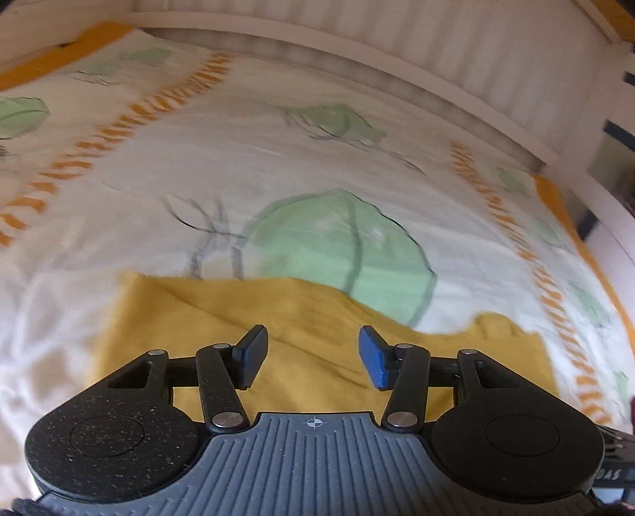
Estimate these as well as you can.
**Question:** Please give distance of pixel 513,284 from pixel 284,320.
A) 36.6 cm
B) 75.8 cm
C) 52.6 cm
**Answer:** A) 36.6 cm

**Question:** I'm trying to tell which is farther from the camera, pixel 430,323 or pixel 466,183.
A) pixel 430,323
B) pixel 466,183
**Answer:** B) pixel 466,183

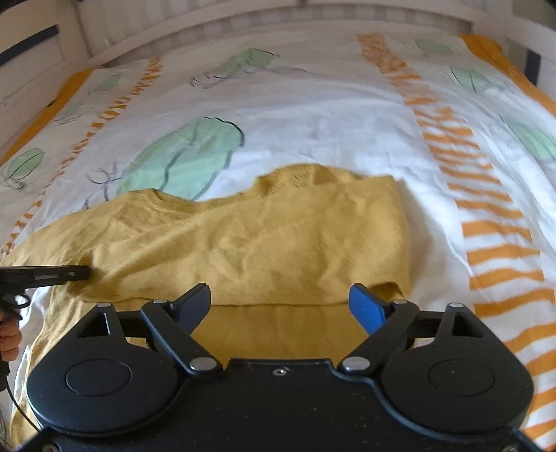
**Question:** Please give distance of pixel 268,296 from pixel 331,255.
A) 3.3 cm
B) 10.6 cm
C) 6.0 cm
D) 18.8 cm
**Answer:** C) 6.0 cm

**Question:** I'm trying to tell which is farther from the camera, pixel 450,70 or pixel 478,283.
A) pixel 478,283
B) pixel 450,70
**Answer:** B) pixel 450,70

